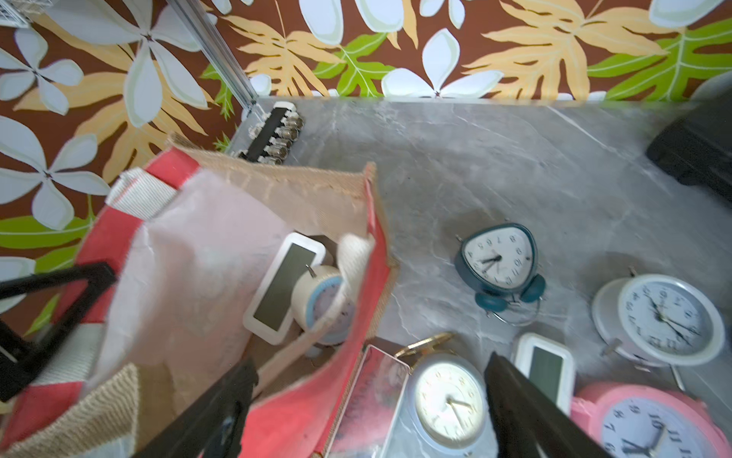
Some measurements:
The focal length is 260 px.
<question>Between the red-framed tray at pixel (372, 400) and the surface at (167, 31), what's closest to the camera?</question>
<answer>The red-framed tray at pixel (372, 400).</answer>
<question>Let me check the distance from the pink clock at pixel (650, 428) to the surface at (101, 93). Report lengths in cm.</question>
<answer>Approximately 80.2 centimetres.</answer>
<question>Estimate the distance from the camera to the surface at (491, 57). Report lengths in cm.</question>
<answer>Approximately 43.7 centimetres.</answer>
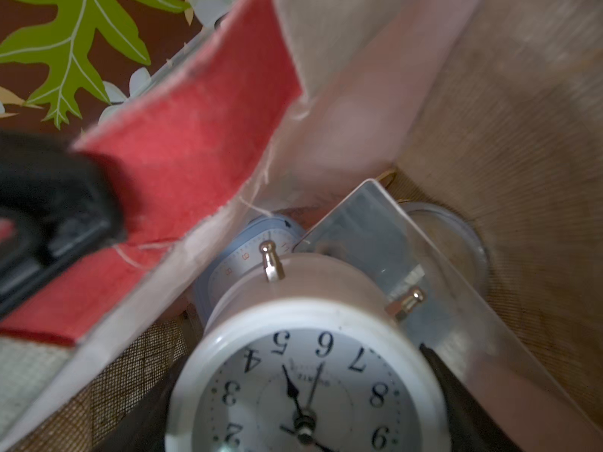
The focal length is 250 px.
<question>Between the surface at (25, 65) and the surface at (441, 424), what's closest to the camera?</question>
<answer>The surface at (441, 424).</answer>
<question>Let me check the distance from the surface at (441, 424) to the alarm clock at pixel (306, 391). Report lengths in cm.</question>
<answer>Approximately 3.6 centimetres.</answer>
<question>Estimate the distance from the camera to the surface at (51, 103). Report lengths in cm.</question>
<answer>Approximately 30.5 centimetres.</answer>
